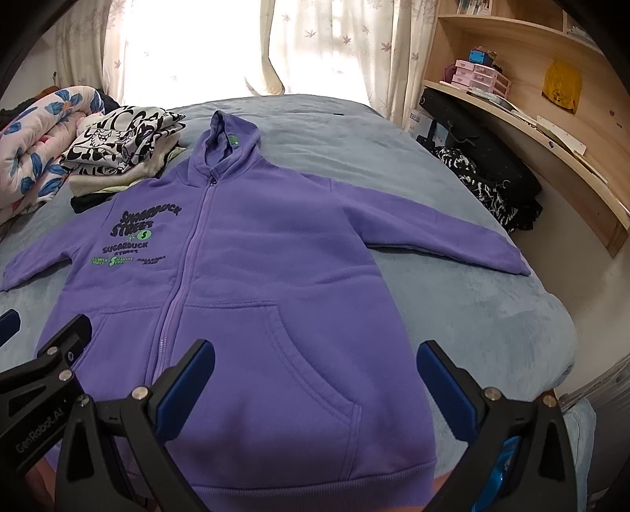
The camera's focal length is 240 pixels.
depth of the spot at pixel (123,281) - 25.6 centimetres
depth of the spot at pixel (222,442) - 14.6 centimetres
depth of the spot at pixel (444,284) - 31.0 centimetres
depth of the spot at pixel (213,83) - 93.2 centimetres
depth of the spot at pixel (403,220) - 40.5 centimetres
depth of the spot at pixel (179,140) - 59.5 centimetres
